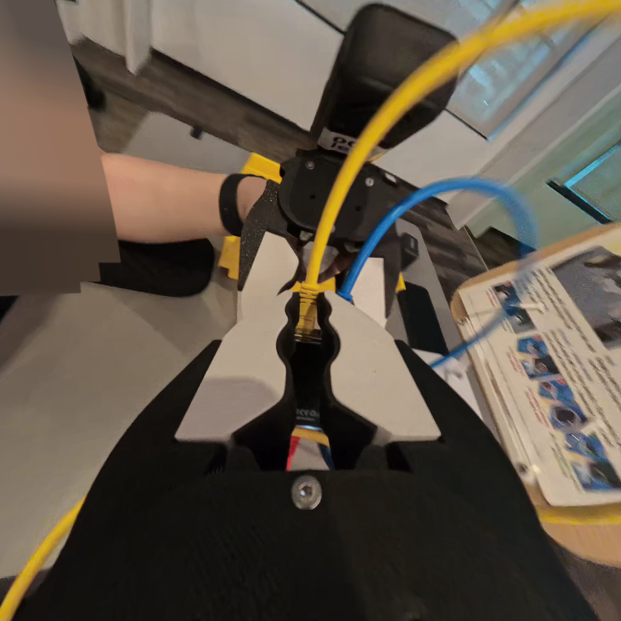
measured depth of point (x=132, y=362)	301 mm
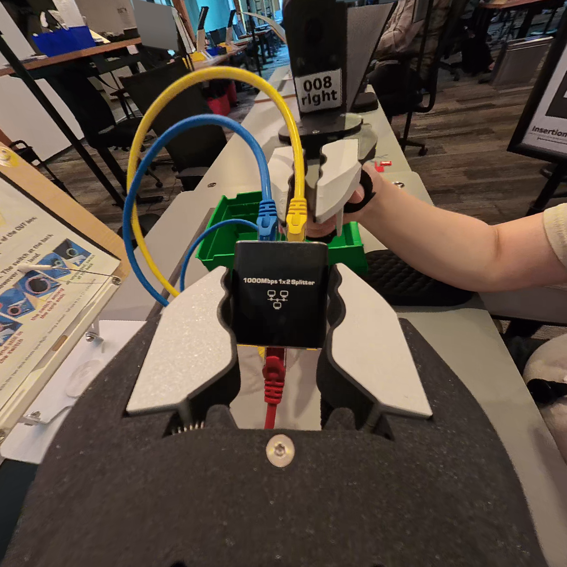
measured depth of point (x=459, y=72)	3609 mm
